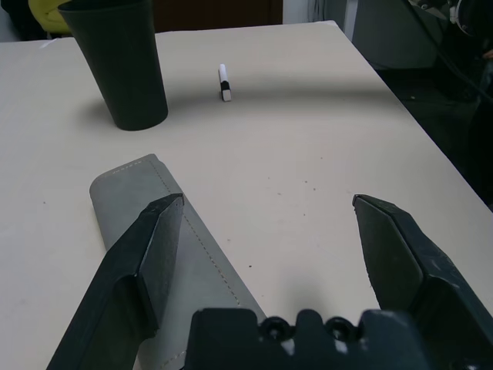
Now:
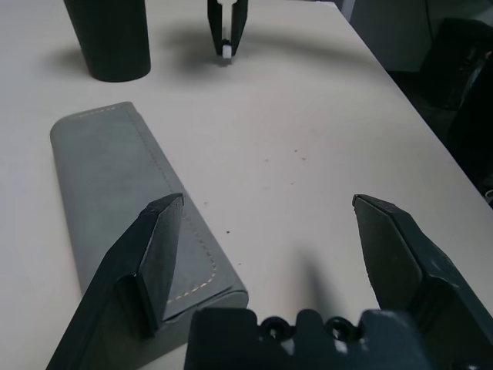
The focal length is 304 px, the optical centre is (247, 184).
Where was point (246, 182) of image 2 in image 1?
[262, 216]
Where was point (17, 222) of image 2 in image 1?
[70, 271]
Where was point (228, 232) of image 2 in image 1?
[250, 266]
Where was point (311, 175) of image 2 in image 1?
[321, 204]
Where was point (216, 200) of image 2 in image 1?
[237, 236]
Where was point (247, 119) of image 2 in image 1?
[259, 154]
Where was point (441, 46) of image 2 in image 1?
[452, 39]
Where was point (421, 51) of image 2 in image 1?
[432, 46]
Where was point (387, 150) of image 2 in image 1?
[392, 172]
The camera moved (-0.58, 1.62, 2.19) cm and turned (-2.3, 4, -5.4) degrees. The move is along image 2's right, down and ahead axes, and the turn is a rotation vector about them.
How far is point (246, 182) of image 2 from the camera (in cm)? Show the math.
In image 1: (262, 216)
Lens distortion: small
Without the rotation = (262, 216) rotated by (2.3, -4, 5.4) degrees = (238, 204)
Disparity in y = 204 - 182 = 22 px
Pixels from centre = 204 - 184 = 20 px
Depth = (focal length * move down - pixels from centre * move ahead) / disparity = (304 * 1.62 - 20 * 2.19) / 22 = (492.48 - 43.8) / 22 = 448.68 / 22 = 20.4 cm
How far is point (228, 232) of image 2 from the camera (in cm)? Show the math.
In image 1: (250, 266)
Lens distortion: small
Without the rotation = (250, 266) rotated by (2.3, -4, 5.4) degrees = (222, 252)
Disparity in y = 252 - 232 = 20 px
Pixels from centre = 252 - 184 = 68 px
Depth = (focal length * move down - pixels from centre * move ahead) / disparity = (304 * 1.62 - 68 * 2.19) / 20 = (492.48 - 148.92) / 20 = 343.56 / 20 = 17.2 cm
